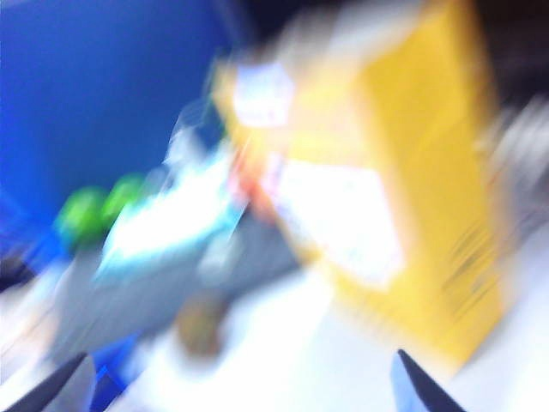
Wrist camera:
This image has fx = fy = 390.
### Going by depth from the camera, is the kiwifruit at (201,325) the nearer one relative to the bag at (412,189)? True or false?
False

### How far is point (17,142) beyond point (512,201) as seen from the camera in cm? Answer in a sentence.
Seen from the camera, point (17,142) lies further off than point (512,201) by about 23.6 cm.

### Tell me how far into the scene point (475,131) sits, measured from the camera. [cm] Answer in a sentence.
The z-distance from the camera to point (475,131) is 24.7 cm.

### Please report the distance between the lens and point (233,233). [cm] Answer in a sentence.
Judging by eye, point (233,233) is 53.6 cm from the camera.

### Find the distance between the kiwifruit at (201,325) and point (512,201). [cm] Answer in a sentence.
A string stretched from the kiwifruit at (201,325) to point (512,201) would measure 35.4 cm.

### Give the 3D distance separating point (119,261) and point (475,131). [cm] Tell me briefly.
Straight-line distance, point (119,261) to point (475,131): 51.7 cm.

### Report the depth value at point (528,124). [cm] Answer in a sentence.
Seen from the camera, point (528,124) lies at a depth of 47.3 cm.

